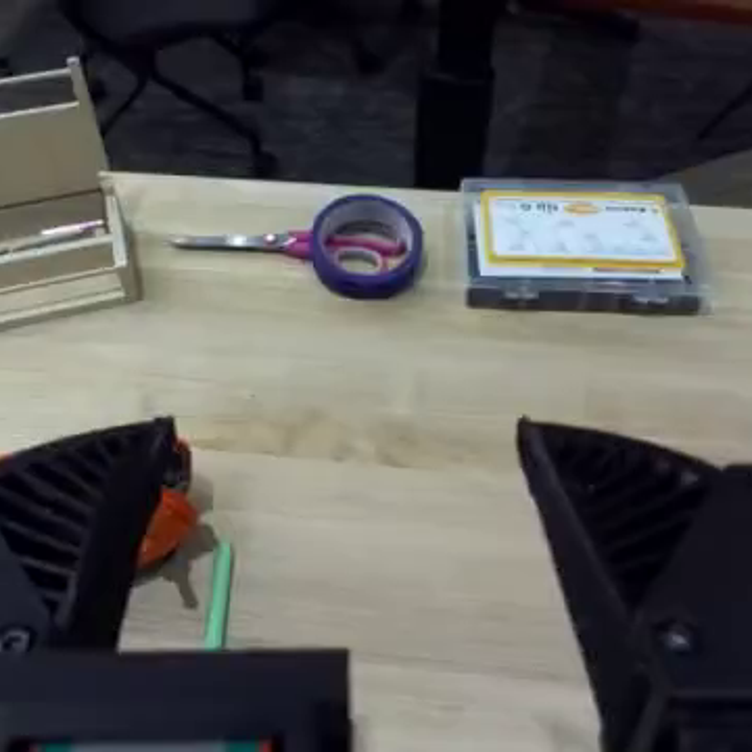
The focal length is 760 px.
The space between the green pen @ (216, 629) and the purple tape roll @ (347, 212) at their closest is 23.4 centimetres.
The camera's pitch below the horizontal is 51 deg.
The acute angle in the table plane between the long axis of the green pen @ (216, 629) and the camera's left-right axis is 90 deg.
